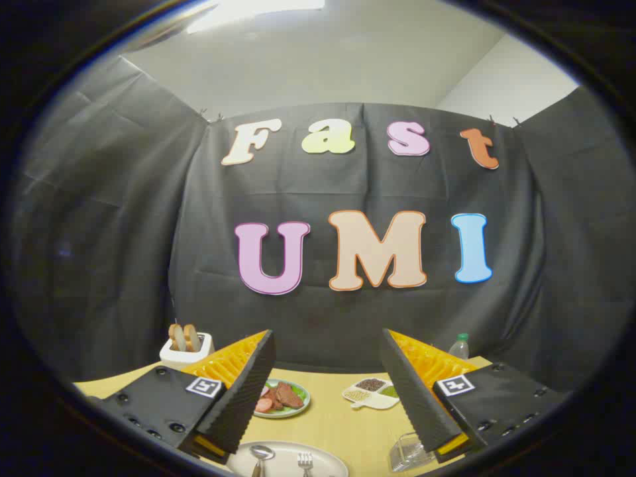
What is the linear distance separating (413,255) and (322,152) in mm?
558

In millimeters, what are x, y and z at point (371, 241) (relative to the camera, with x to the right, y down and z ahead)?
(177, 11, 709)

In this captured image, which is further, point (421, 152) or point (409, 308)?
point (421, 152)

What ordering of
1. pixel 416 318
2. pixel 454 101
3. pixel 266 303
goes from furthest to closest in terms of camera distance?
pixel 454 101 > pixel 266 303 > pixel 416 318

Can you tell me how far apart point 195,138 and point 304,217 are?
0.78 meters

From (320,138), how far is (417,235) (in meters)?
0.58

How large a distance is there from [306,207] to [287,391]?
67.0cm

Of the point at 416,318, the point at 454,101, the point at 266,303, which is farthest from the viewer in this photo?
the point at 454,101

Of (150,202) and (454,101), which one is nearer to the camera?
(150,202)

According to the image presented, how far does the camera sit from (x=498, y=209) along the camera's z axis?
0.64 meters

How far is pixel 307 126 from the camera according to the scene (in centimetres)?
82.7

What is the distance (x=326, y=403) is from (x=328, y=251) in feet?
1.78

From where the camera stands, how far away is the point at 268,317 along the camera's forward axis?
71.6cm

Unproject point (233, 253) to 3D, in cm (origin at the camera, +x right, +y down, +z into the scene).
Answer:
(-31.5, 6.1, 76.4)

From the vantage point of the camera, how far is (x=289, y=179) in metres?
0.79

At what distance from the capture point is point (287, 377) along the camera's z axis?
55.1cm

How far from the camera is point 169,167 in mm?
758

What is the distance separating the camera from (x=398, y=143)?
0.76m

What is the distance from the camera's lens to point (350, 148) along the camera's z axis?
77.6 cm

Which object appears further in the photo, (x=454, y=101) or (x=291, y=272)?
(x=454, y=101)

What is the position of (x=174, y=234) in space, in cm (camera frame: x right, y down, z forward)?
(-62.4, -2.8, 79.7)

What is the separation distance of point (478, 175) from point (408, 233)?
0.45 metres

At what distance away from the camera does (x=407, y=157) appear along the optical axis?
742mm
